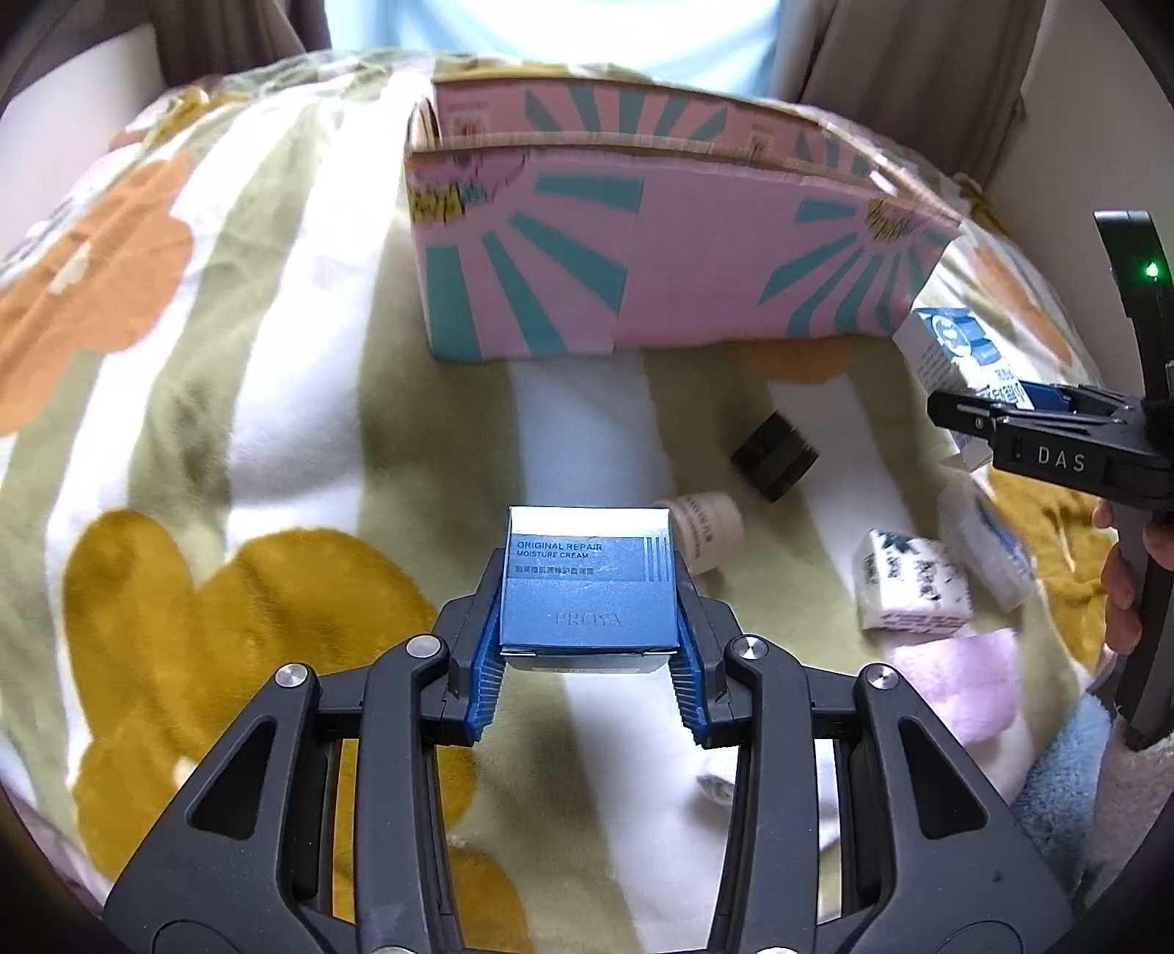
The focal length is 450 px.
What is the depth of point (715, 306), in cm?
20.8
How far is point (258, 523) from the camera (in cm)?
15.9
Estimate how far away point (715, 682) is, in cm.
7.3
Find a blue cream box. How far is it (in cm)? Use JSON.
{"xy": [588, 588], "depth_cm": 9.2}
